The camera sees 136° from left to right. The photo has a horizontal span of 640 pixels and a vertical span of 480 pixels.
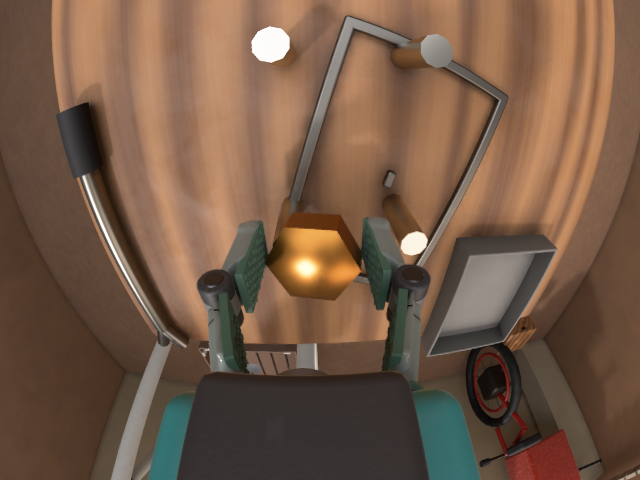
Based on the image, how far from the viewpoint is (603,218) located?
1.095m

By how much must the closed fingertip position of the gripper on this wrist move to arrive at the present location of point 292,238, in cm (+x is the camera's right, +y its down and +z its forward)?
(-1.0, -0.6, -0.7)

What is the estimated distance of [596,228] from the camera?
3.739 ft

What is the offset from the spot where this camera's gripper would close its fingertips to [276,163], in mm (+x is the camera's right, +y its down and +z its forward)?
(-25, -55, 31)

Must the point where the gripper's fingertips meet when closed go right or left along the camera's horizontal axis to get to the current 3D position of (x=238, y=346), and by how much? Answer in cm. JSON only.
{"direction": "left", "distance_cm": 2.6}

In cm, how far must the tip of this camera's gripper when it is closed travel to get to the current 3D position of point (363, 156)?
7.3

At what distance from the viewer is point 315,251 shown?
0.417 feet

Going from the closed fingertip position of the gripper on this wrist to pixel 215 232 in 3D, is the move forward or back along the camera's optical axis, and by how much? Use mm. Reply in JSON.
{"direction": "forward", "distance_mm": 58}

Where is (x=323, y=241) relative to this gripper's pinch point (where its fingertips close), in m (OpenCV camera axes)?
(0.005, -0.005, -0.009)

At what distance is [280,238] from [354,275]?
0.042m

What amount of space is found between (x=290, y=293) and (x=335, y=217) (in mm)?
50

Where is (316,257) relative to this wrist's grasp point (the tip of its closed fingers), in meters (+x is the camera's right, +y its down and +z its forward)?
(0.002, 0.003, -0.007)

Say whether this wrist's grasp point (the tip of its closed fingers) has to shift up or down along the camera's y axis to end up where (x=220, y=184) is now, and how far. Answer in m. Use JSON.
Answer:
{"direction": "up", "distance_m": 0.044}

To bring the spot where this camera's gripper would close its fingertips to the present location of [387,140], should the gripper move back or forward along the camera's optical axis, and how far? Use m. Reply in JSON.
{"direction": "forward", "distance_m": 0.023}

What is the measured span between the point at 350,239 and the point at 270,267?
0.148 ft

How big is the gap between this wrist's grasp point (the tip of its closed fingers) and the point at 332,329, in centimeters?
15.2

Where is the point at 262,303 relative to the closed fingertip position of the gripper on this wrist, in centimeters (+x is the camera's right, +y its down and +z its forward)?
(-4.9, 5.2, 10.2)

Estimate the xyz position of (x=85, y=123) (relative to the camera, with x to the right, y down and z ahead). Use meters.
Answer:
(-0.162, -0.080, 0.123)

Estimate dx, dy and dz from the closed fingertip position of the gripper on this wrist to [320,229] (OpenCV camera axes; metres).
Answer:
(0.003, -0.011, -0.008)

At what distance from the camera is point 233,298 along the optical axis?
10.3cm
